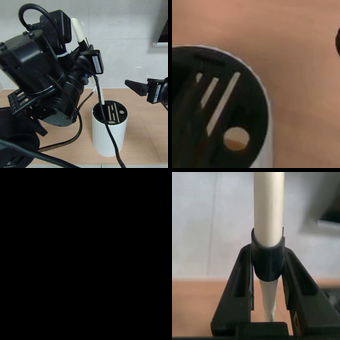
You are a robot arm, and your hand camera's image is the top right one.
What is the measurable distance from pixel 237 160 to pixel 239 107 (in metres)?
0.045

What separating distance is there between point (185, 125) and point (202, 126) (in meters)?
0.014

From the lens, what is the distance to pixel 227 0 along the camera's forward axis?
2.306ft

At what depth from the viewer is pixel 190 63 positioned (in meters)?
0.347

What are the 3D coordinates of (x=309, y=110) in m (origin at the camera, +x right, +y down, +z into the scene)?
(0.070, 0.036, 0.560)

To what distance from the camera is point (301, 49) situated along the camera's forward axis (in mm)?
630

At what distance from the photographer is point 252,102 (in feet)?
1.062

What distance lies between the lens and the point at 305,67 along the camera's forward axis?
1.989ft

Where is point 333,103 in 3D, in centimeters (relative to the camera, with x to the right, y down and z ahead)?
(10.3, 2.6, 56.7)

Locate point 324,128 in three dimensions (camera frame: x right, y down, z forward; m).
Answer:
(0.086, 0.057, 0.543)

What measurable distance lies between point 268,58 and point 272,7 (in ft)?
0.387

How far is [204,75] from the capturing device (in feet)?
1.104

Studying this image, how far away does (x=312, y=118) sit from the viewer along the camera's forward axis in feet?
1.806

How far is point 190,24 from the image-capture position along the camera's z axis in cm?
67.9

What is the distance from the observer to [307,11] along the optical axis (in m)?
0.683
